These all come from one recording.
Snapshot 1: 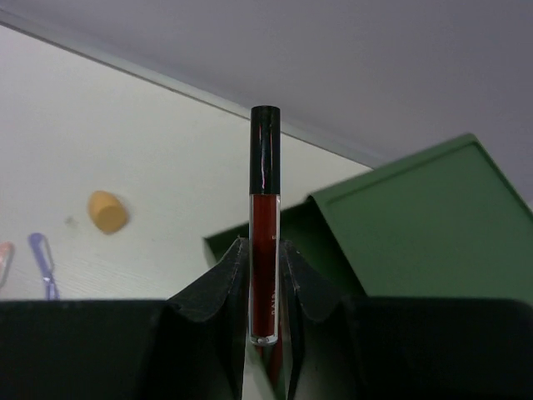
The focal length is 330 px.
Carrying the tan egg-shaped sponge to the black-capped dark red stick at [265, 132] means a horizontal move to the right in the frame.
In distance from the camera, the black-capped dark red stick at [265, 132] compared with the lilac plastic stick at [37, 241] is closer.
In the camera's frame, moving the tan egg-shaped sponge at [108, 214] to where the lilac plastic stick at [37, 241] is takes 8.8 cm left, 3.3 cm down and 0.4 cm back.
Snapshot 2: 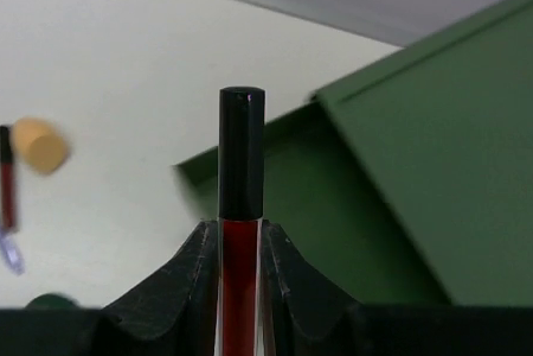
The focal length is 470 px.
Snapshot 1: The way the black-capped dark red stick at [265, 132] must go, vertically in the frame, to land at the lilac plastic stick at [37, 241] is down.
